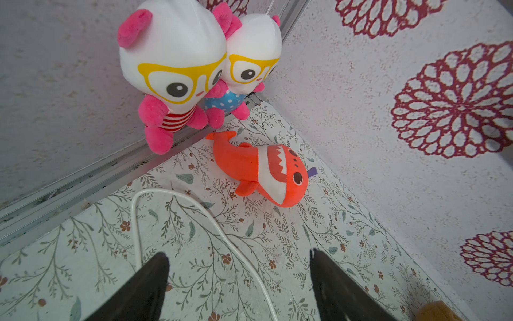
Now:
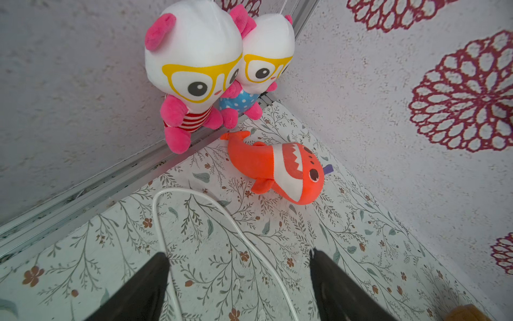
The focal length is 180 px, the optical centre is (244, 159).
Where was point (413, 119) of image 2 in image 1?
[394, 124]
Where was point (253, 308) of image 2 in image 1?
[233, 311]
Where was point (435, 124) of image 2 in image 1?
[415, 130]
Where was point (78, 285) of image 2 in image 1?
[46, 293]
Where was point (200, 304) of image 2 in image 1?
[179, 309]
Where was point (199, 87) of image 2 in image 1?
[179, 88]
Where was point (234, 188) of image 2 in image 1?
[218, 190]
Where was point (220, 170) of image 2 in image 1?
[204, 171]
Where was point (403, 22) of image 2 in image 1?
[388, 29]
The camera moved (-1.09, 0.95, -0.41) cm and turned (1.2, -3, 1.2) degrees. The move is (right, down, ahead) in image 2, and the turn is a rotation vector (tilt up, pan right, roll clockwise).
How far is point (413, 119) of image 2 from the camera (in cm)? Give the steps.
Same point in image 1: (394, 124)
Lens distortion: small
With the camera's turn undone = (394, 124) rotated by (-1.2, 3, -1.2) degrees = (409, 123)
Disparity in x = 409 - 413 = -4 px, too small to triangulate
Estimated depth ≈ 38.9 cm
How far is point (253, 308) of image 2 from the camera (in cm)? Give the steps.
Same point in image 1: (233, 311)
Lens distortion: small, but non-square pixels can throw off triangulation
Estimated depth ≈ 26.3 cm
